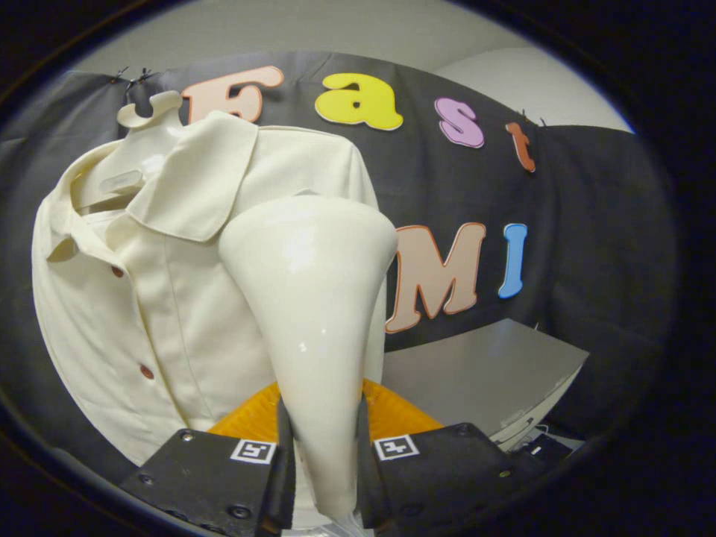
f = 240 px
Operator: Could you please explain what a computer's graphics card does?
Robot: It processes and produces the images that are shown on the screen.
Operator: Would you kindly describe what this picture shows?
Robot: A gripper holds a glossy cream cone-shaped object in front of a cream button-up garment on a hanger, with colourful letters on a black cloth behind.
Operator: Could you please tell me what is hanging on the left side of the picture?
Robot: A cream collared shirt or jacket
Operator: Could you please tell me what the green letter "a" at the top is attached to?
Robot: The "a" is yellow, on a dark cloth
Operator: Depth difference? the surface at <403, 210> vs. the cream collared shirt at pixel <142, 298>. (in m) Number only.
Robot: 0.451
